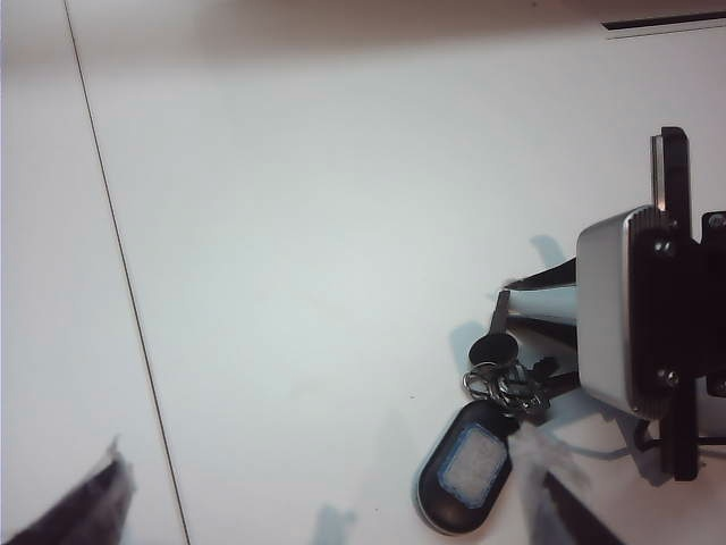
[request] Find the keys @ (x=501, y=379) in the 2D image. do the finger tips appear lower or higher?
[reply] Lower.
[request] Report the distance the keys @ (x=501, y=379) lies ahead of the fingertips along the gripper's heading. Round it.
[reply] 16 cm.
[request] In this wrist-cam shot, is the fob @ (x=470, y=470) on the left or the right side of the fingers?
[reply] Right.
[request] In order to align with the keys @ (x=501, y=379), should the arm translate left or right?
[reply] Right.
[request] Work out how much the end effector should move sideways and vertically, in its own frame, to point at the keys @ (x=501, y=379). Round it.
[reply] 8 cm right; 11 cm down.
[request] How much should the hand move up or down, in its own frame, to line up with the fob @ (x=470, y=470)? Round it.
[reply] 12 cm down.
